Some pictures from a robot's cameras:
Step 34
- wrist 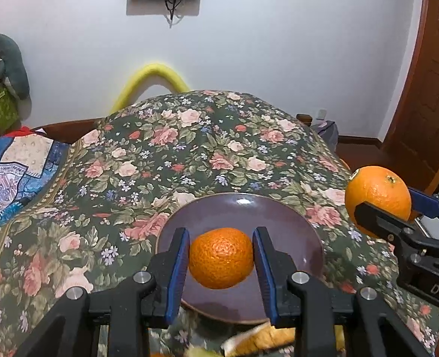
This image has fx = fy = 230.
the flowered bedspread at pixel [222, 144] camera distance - 0.49 metres
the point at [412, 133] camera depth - 1.48 metres
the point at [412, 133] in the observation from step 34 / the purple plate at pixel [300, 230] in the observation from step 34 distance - 2.05 metres
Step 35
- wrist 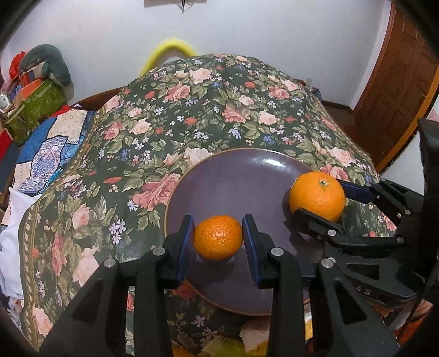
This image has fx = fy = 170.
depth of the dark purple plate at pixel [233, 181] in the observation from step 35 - 0.20 metres
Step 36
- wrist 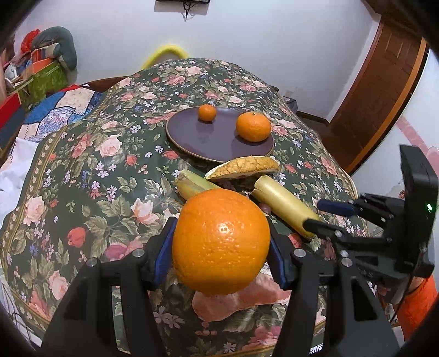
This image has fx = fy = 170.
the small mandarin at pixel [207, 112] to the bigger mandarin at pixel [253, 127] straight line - 0.10 metres
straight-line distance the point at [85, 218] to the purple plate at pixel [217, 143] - 0.23 metres
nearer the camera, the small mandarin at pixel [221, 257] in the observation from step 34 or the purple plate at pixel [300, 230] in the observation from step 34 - the small mandarin
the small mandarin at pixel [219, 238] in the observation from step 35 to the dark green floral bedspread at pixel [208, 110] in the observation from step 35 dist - 0.26 metres
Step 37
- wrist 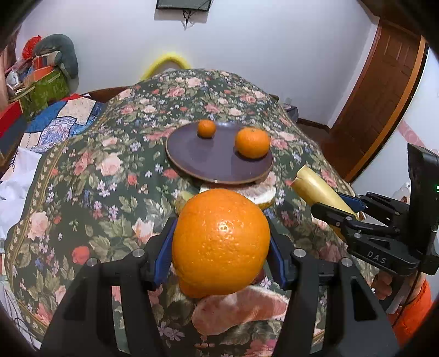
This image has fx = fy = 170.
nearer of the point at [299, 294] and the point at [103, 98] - the point at [299, 294]
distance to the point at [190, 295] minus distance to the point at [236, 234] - 0.05 metres
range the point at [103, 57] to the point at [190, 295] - 1.60 metres
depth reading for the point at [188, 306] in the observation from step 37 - 0.13 metres
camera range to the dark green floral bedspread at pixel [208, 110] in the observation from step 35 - 0.31 metres
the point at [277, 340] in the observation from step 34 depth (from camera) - 0.14 metres
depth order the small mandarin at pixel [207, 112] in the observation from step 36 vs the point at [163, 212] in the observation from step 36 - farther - the small mandarin at pixel [207, 112] in the observation from step 36
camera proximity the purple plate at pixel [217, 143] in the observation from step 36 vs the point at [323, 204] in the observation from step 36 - the point at [323, 204] in the observation from step 36
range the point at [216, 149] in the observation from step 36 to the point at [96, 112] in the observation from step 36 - 0.40 metres
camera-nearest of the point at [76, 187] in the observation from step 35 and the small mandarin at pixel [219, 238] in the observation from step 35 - the small mandarin at pixel [219, 238] in the observation from step 35
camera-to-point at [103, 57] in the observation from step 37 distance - 0.86 metres
